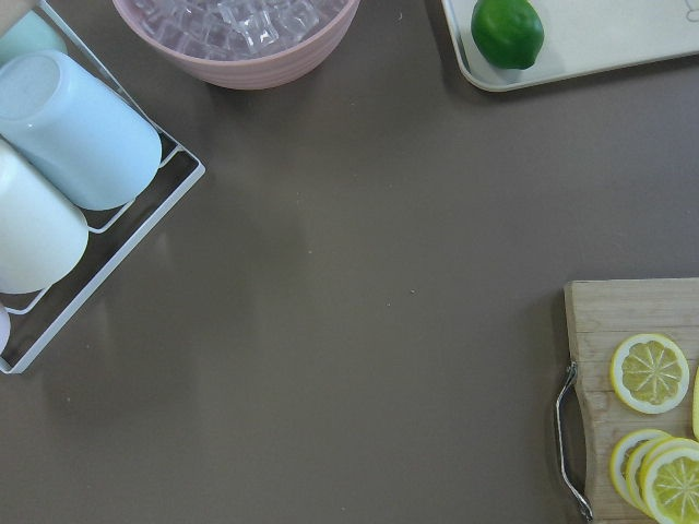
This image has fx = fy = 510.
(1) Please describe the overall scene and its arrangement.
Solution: The scene is a plain brownish-grey surface viewed from above, with items placed around its edges and the centre left largely clear. A rack holding pale cups is at the upper left, and a pink bowl filled with clear cubes is at the top. A pale tray with a green citrus fruit is at the upper right, and a wooden board with lemon slices is at the lower right.
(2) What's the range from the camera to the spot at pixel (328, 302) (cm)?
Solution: 41.4 cm
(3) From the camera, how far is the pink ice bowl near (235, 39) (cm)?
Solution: 38.7 cm
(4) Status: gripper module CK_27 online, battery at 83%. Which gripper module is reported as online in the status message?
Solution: CK_27.
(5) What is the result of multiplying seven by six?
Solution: Seven multiplied by six is forty-two.
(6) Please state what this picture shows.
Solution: The picture shows a brownish-grey surface with a rack of cups, a pink bowl of clear ice-like cubes, a green lime on a pale tray, and lemon slices on a wooden board.
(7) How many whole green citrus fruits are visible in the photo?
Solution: One.
